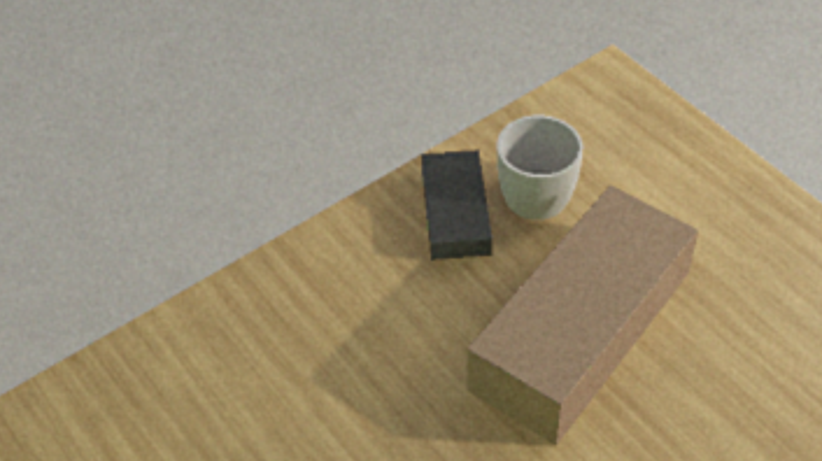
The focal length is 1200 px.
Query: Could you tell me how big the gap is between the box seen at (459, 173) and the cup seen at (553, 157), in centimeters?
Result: 1.2
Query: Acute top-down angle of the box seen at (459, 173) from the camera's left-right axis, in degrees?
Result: 86
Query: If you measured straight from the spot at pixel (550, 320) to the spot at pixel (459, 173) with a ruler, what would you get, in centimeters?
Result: 18.0
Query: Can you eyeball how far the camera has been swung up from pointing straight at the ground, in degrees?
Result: 40
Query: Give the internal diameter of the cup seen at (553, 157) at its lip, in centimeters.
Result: 6.1
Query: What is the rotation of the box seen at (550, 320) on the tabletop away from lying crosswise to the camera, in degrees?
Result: 52
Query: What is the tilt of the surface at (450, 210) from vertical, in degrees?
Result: 90
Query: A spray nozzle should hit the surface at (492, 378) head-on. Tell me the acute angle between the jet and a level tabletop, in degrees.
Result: 1
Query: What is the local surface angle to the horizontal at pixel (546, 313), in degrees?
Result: 0
